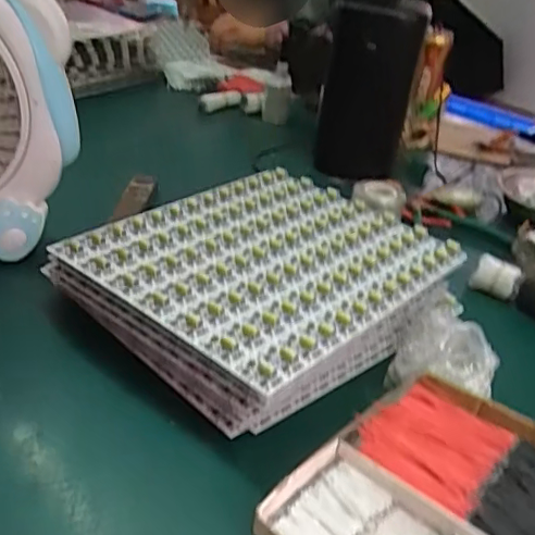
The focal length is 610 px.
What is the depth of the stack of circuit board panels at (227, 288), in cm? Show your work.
Edges: (44, 272), (464, 254)
Actual size ≈ 37.7 cm
Apparent size = √((464 − 44)² + (272 − 254)²) = 420 px
Distance from the camera = focal length × actual size ÷ apparent size = 610 × 37.7 ÷ 420 = 54.8 cm
